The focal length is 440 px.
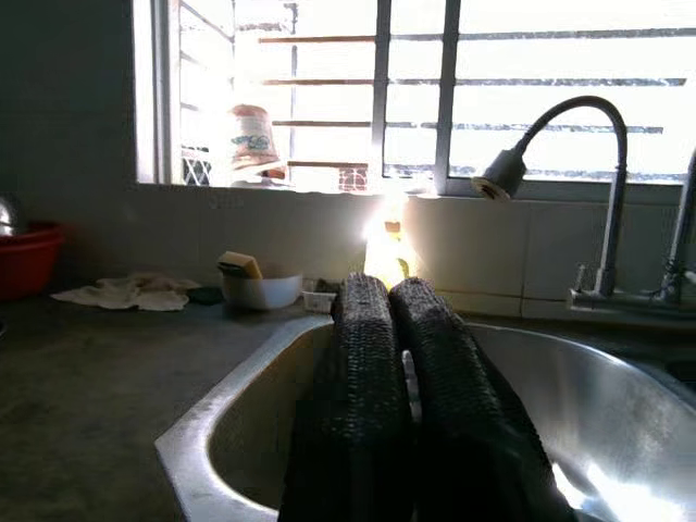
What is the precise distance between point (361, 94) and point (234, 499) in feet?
2.903

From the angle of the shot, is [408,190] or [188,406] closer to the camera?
[188,406]

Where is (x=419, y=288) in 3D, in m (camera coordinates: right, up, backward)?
(0.015, -0.007, -0.095)

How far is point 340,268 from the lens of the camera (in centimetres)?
77.0

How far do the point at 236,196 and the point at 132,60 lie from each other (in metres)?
0.318

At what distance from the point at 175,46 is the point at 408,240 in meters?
0.616

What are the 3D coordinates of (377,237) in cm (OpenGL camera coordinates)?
(4.8, 3.0, -71.9)

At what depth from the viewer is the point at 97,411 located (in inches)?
14.66

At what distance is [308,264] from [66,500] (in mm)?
542

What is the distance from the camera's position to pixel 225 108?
1.020 m

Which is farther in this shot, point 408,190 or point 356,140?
point 356,140

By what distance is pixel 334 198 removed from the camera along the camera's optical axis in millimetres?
758

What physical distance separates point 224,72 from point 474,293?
2.449ft

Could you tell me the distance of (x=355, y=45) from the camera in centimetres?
95.2

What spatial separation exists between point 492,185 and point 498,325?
28.4 centimetres

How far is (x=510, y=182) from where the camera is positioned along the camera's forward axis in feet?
1.561

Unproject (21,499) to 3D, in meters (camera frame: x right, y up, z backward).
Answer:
(-0.195, -0.145, -0.264)

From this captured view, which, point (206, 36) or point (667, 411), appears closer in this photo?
point (667, 411)

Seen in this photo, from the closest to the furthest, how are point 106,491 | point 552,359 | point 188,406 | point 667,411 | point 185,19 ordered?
point 106,491 → point 188,406 → point 667,411 → point 552,359 → point 185,19

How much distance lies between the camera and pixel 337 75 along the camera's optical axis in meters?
0.971

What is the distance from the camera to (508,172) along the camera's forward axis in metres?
0.476

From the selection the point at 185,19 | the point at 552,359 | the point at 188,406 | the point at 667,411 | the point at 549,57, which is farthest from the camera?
the point at 185,19

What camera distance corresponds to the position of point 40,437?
1.082 feet
